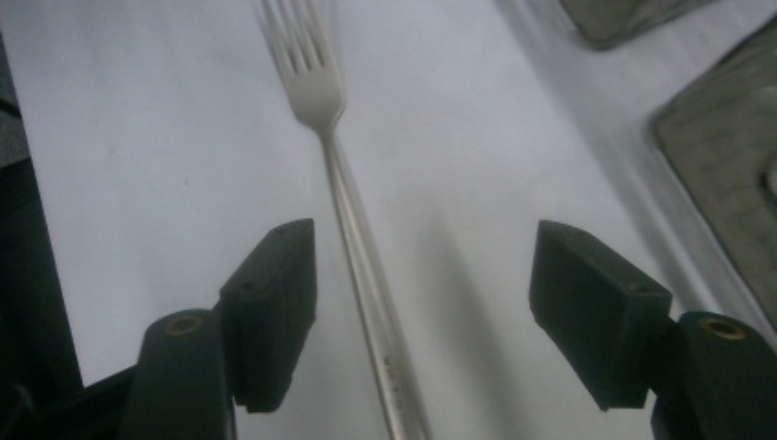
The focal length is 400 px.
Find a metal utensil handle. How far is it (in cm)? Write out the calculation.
Position in the image: (400, 400)
Opposite edges: (356, 292), (384, 285)
Apparent size = √((384 - 356)² + (292 - 285)²) = 29 px
Real size ≈ 1.1 cm
Distance = focal length · real size / apparent size = 400 · 1.1 / 29 = 15.2 cm
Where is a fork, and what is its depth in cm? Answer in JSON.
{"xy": [306, 63], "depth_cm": 17.2}
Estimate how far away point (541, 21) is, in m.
0.168
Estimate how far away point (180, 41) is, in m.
0.178
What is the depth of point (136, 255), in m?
0.161
